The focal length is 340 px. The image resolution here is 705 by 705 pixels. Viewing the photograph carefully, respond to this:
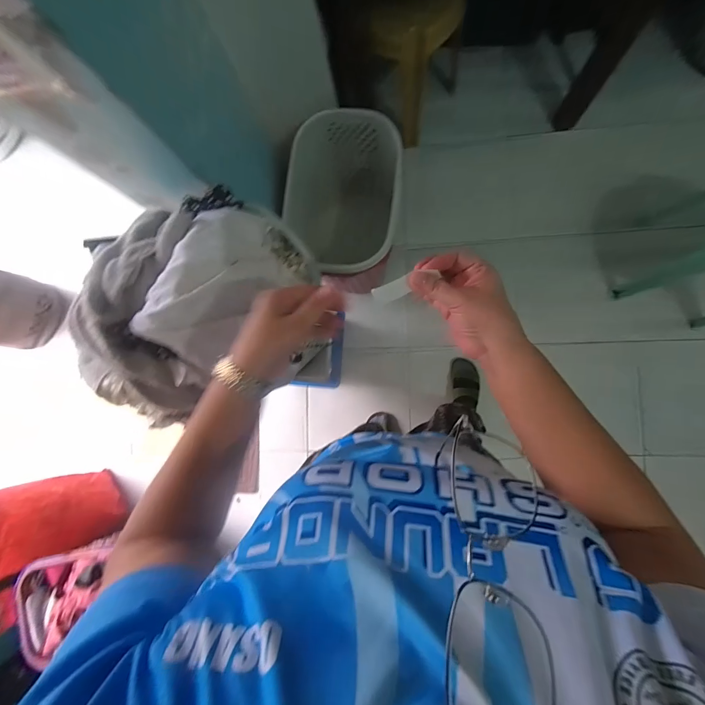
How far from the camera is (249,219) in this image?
0.599 m

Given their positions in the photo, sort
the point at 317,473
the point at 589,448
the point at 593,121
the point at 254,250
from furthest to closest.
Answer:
the point at 593,121
the point at 254,250
the point at 589,448
the point at 317,473

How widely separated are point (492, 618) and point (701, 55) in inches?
68.88

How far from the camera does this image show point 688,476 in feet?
3.797

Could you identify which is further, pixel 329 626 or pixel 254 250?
pixel 254 250

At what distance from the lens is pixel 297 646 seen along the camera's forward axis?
0.552 ft

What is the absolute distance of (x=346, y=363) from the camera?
134.8cm

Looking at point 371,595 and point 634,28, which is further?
point 634,28

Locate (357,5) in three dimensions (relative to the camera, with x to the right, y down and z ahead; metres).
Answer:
(0.011, -0.793, 0.788)

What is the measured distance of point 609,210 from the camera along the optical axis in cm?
118.9

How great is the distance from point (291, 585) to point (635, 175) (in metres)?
1.487

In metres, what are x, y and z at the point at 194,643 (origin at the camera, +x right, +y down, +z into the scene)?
(-0.082, 0.152, 0.180)

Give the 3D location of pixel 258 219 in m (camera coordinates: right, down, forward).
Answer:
(-0.167, -0.236, 0.613)

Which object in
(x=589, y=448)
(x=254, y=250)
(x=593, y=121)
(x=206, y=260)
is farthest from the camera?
(x=593, y=121)

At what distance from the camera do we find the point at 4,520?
1.081 metres

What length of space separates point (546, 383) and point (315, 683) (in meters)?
0.295

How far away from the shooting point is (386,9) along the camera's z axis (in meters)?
0.818

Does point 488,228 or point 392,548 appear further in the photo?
point 488,228

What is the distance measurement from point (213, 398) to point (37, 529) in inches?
52.45

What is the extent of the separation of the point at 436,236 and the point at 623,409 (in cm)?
101.0

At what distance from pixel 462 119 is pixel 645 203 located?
2.423 feet

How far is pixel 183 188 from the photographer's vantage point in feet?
2.379

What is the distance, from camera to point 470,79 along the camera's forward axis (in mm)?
1335
